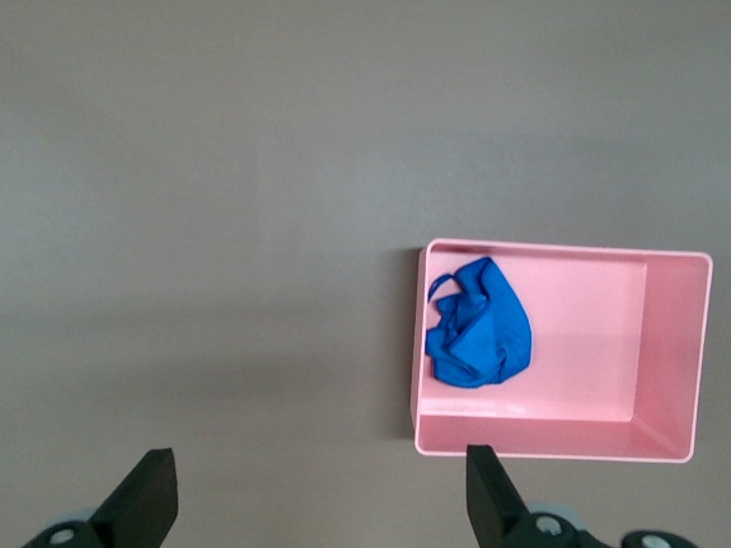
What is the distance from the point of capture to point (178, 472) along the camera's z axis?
63.9 centimetres

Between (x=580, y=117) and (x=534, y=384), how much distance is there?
0.350 metres

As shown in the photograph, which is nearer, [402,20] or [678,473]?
[402,20]

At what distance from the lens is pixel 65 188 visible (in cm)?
60.4

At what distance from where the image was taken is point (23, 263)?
23.95 inches

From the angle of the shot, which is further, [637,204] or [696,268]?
[637,204]

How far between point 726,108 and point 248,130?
2.004ft

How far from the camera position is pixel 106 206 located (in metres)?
0.608

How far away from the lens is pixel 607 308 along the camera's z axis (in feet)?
2.131

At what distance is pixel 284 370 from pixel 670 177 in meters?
0.560

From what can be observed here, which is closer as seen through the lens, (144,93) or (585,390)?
(144,93)

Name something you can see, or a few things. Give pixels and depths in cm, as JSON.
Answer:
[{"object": "trash", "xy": [482, 327], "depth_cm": 59.7}, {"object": "pink bin", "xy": [554, 438], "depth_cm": 60.8}]

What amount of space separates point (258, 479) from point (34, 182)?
0.476 metres

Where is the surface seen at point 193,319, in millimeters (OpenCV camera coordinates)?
(-220, 59, 624)

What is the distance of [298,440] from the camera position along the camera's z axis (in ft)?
2.114

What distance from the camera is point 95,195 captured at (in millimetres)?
606

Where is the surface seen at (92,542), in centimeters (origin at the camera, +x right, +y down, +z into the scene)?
(-5.8, 5.7, 10.1)

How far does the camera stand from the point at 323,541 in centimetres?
65.7
